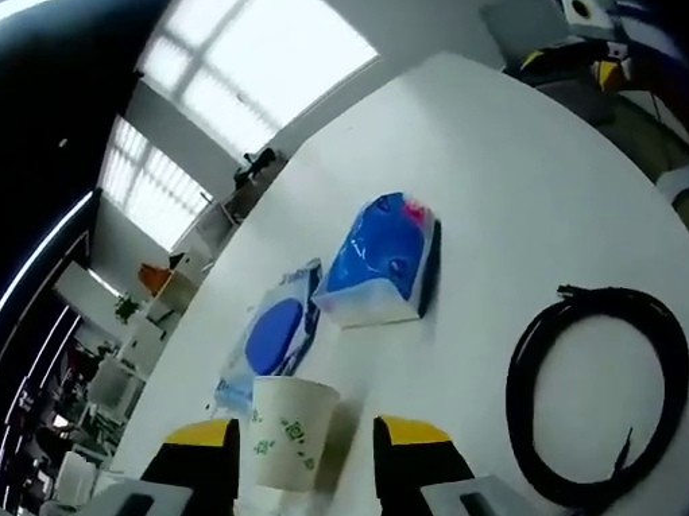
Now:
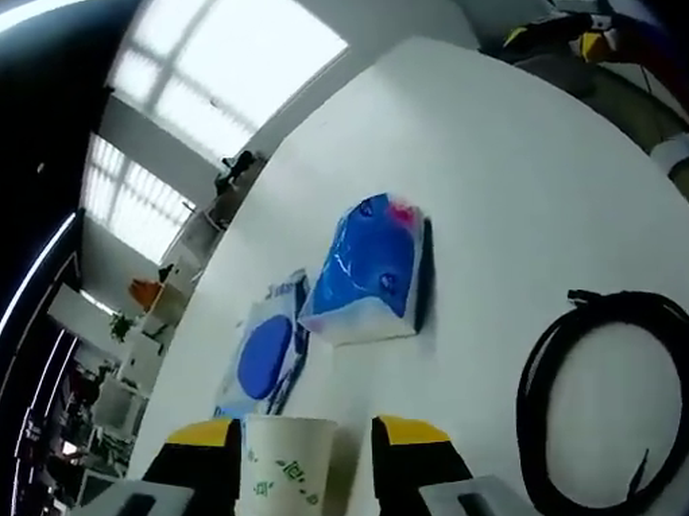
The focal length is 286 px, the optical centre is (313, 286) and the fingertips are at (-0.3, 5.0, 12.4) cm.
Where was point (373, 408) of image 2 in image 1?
[375, 389]
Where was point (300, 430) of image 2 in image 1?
[305, 392]
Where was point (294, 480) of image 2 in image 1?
[294, 441]
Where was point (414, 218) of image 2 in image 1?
[425, 218]
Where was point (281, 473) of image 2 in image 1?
[282, 432]
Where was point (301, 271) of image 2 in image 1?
[316, 260]
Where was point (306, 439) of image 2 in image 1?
[310, 402]
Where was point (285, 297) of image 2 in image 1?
[298, 282]
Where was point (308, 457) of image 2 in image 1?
[309, 420]
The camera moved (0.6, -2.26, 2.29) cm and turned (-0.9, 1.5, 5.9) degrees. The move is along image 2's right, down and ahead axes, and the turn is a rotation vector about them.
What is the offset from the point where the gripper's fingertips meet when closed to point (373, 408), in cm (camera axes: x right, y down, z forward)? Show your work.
In image 1: (375, 389)
Lens distortion: too large to triangulate
Depth by eye ≈ 20.9 cm
Right of the camera ≈ 4.8 cm
Down from the camera ≈ 9.7 cm
From the fingertips = (right, down, depth) − fingertips = (4.8, 9.7, 20.9) − (-0.3, 5.0, 12.4) = (5.1, 4.7, 8.5) cm
Would the fingertips close on that exact spot? no
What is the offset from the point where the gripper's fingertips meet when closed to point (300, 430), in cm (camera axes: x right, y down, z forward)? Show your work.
In image 1: (305, 392)
Lens distortion: too large to triangulate
Depth by eye ≈ 17.8 cm
Right of the camera ≈ -0.9 cm
Down from the camera ≈ 9.8 cm
From the fingertips = (right, down, depth) − fingertips = (-0.9, 9.8, 17.8) − (-0.3, 5.0, 12.4) = (-0.6, 4.8, 5.4) cm
Would the fingertips close on that exact spot? no
